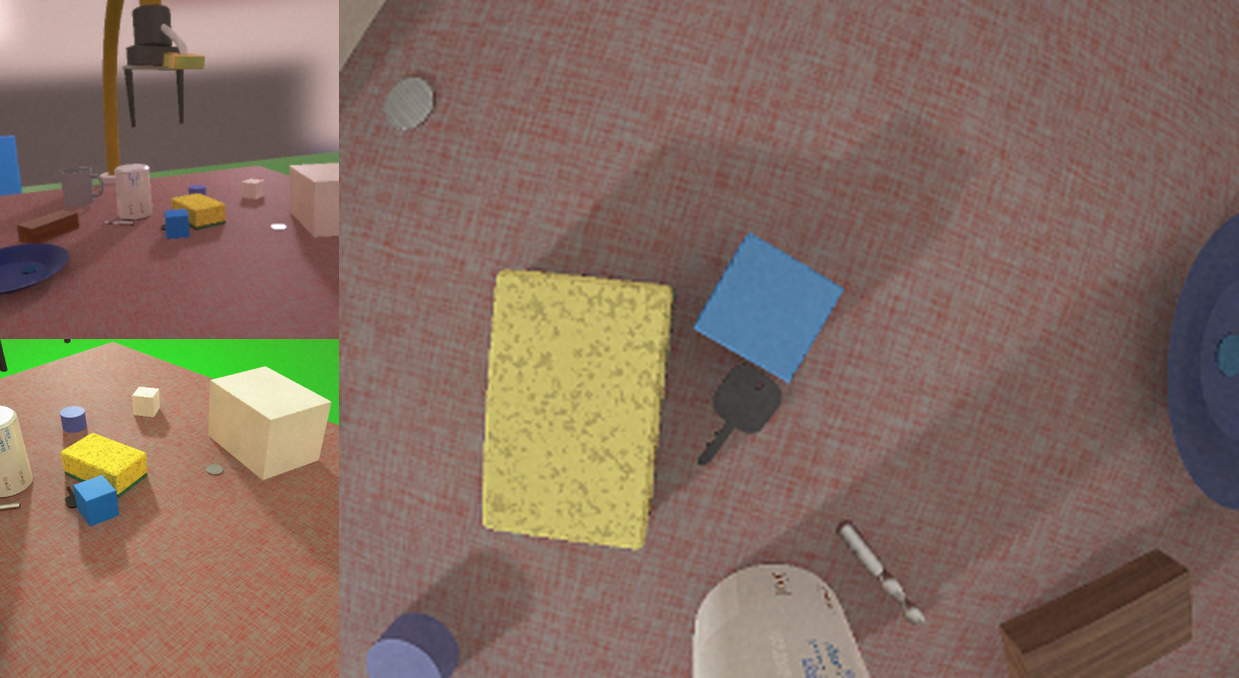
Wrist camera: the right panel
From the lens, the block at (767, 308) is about 25.7 cm away.
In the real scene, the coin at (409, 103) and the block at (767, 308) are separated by 19.3 cm, point to point.
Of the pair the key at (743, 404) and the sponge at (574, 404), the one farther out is the key.
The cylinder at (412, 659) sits 26.3 cm from the camera.
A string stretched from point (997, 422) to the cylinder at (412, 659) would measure 30.9 cm.
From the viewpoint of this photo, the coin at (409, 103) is 26.7 cm away.
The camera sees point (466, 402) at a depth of 28.5 cm.
